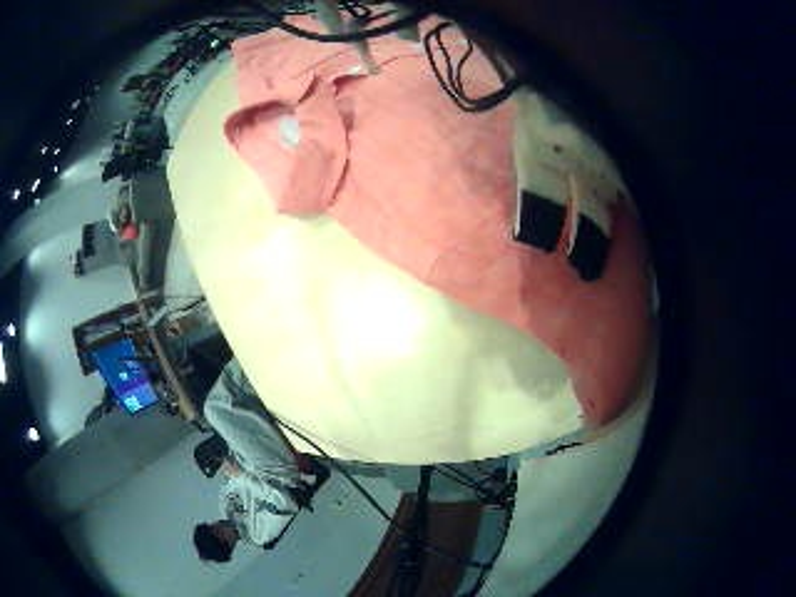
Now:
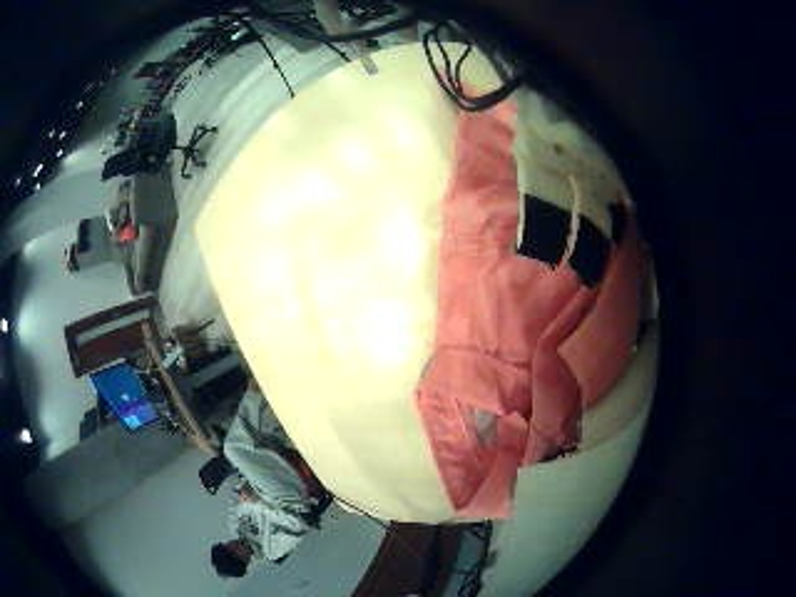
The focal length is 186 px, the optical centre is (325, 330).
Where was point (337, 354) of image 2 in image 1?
[226, 179]
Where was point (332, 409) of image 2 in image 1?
[230, 243]
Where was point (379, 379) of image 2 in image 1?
[250, 175]
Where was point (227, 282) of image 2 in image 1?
[178, 188]
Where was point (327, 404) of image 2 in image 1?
[226, 240]
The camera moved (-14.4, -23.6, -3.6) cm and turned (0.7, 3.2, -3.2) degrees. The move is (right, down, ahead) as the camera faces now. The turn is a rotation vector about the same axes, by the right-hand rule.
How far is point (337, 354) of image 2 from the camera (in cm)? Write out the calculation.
Same point in image 1: (226, 179)
Lens distortion: too large to triangulate
Depth ≈ 21.5 cm
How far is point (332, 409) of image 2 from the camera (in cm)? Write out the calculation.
Same point in image 1: (230, 243)
Lens distortion: too large to triangulate
Depth ≈ 25.2 cm
